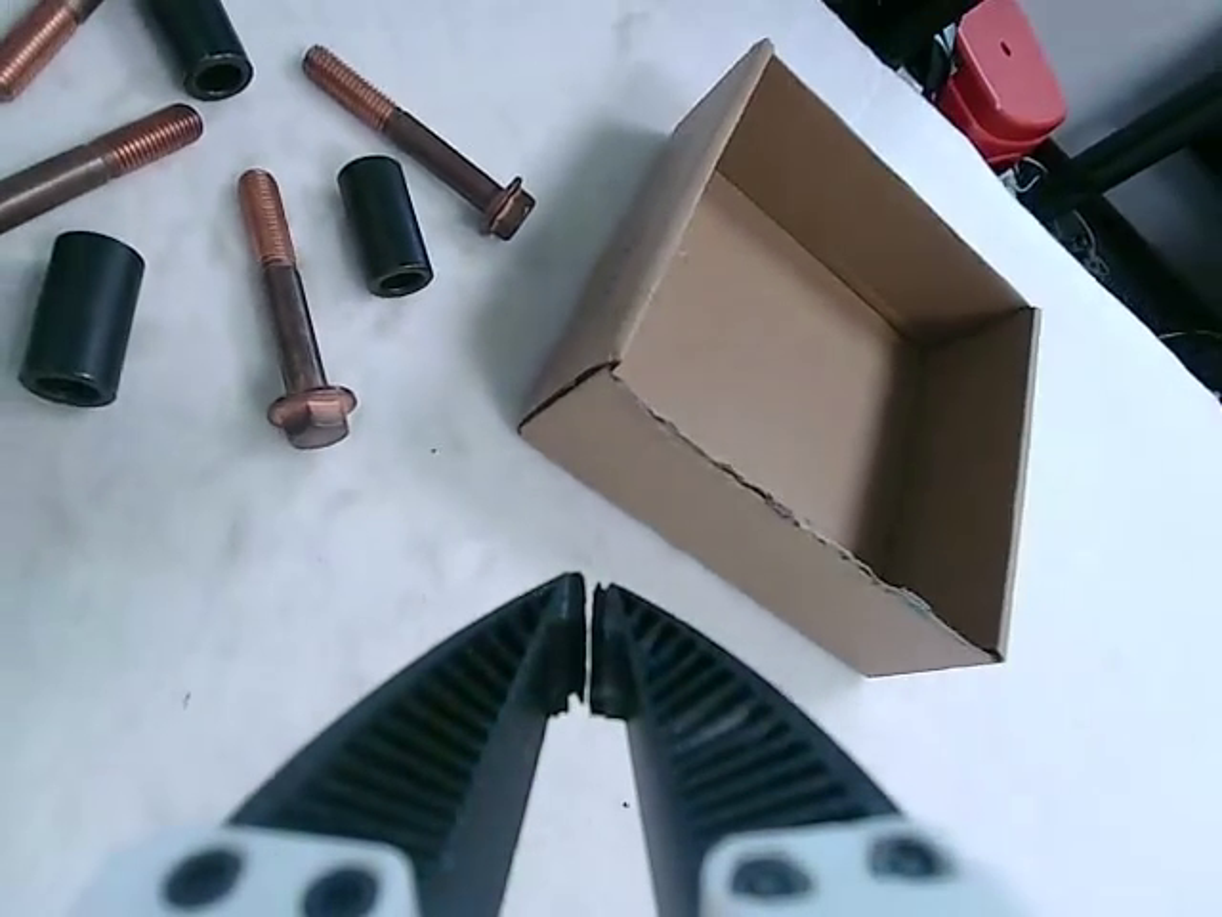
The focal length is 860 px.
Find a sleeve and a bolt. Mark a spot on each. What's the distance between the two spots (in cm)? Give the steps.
Sleeve: pixel (384, 224), depth ≈ 22.0 cm
Bolt: pixel (293, 308), depth ≈ 20.7 cm
Offset in the image plane ≈ 3.0 cm
Depth offset = 22.0 - 20.7 = 1.3 cm
Distance = √(offset in the image plane² + depth offset²) = √(3.0² + 1.3²) = 3.3 cm
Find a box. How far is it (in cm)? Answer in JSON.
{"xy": [802, 383], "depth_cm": 31.4}
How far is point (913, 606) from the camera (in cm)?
25.0
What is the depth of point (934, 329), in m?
0.35
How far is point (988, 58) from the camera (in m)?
1.38
